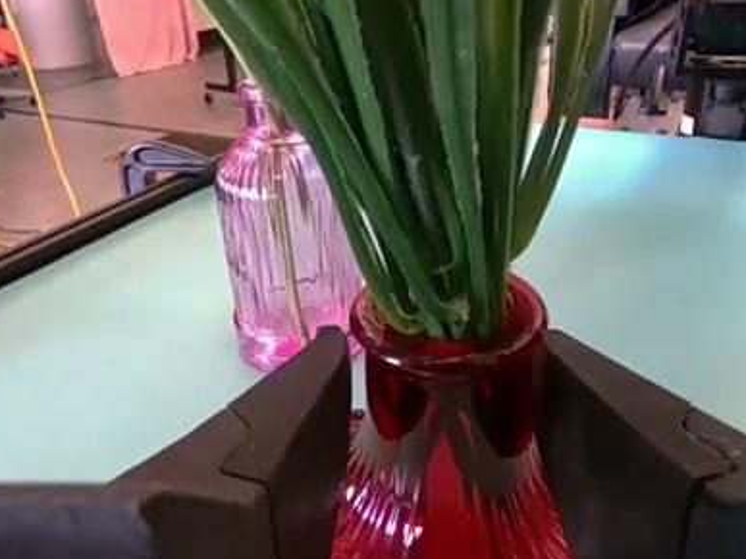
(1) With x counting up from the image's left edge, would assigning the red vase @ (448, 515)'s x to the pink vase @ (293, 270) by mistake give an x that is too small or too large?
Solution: too large
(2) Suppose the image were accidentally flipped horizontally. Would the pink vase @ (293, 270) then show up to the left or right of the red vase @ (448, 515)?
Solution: right
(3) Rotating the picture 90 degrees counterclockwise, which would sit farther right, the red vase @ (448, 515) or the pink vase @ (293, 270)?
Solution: the red vase
